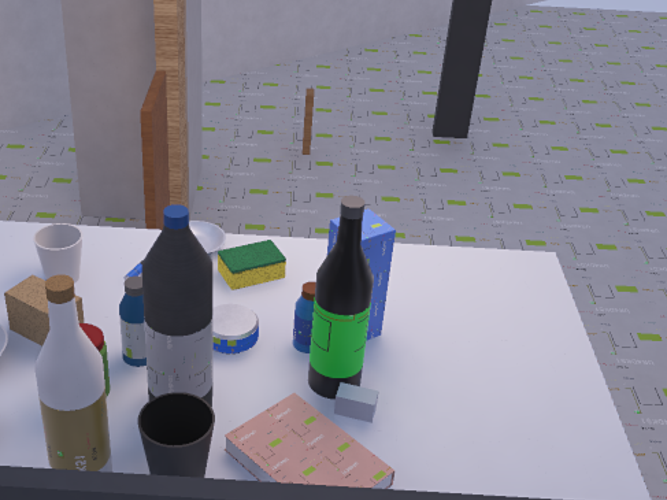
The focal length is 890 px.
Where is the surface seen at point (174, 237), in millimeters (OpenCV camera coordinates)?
(-189, -15, 1054)

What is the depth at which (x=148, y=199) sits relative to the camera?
2529 mm

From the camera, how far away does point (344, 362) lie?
122.0 cm

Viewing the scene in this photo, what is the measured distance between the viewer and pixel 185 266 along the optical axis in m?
1.06

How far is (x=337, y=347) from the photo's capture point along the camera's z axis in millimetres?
1204

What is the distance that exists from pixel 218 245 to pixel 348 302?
1.430 ft

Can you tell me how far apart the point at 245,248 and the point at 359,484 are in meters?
0.51

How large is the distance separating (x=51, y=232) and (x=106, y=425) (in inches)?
19.02

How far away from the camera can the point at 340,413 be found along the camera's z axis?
1.23m

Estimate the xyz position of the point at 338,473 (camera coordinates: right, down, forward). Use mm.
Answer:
(7, 277, 1110)

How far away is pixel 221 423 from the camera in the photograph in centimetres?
119.9

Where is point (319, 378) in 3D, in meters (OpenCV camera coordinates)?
(-0.019, 0.179, 1.246)

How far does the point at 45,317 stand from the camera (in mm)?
1255

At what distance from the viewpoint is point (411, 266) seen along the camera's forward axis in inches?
60.86

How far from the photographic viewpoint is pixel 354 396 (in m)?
1.22
